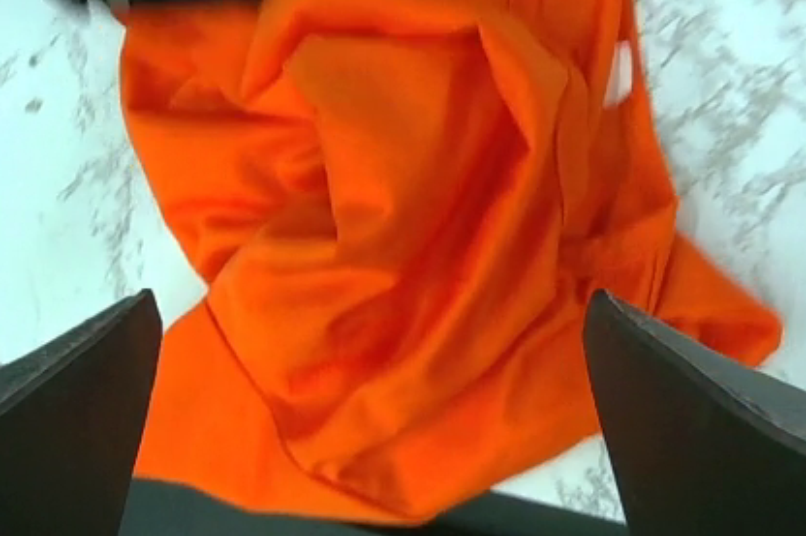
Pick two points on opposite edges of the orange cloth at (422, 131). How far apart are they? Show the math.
Physical size ≈ 22.3 cm
Opposite edges: (134, 142), (651, 124)
Size in pixels = √((651 - 134)² + (142 - 124)²) = 517 px
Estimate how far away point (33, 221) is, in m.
0.399
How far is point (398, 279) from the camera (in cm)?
28.4
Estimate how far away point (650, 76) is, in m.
0.312
